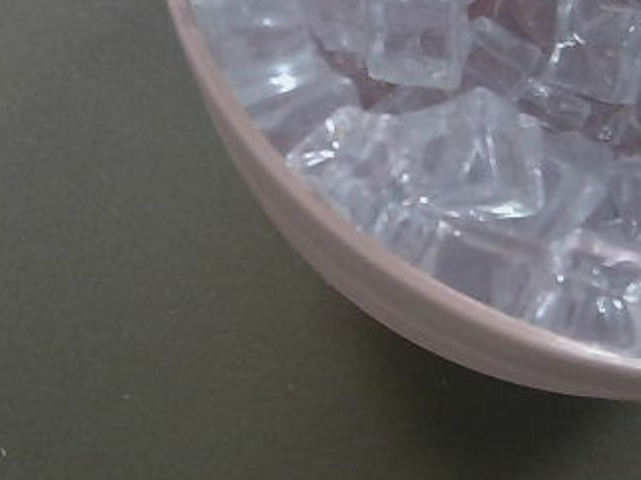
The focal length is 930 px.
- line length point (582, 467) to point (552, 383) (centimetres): 7
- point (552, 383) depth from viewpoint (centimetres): 18
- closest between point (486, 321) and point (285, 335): point (486, 321)
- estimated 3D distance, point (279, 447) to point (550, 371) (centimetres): 9
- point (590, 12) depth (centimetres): 25
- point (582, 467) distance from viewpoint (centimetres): 24
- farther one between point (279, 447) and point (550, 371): point (279, 447)
